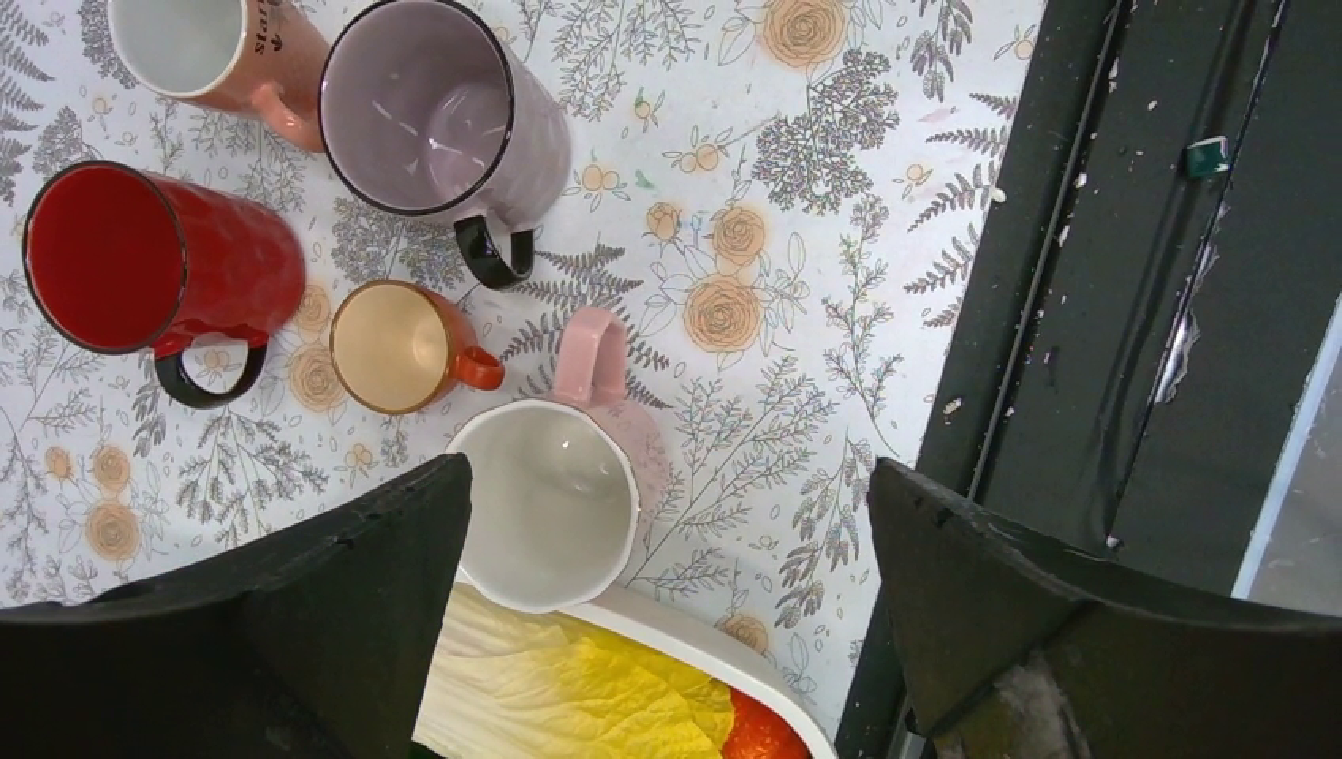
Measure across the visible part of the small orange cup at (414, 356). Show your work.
True span ≈ 6.2 cm
Edges: (393, 280), (428, 405)
Span in the image = √((428 - 393)² + (405 - 280)²) = 130 px
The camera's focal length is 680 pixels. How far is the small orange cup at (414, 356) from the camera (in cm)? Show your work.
Distance from the camera = focal length × true span / span in the image = 680 × 6.2 / 130 = 32.4 cm
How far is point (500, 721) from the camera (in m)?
0.298
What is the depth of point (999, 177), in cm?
32.7
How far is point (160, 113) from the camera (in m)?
0.394
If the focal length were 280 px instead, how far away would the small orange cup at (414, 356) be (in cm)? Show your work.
Distance from the camera = focal length × true span / span in the image = 280 × 6.2 / 130 = 13.4 cm
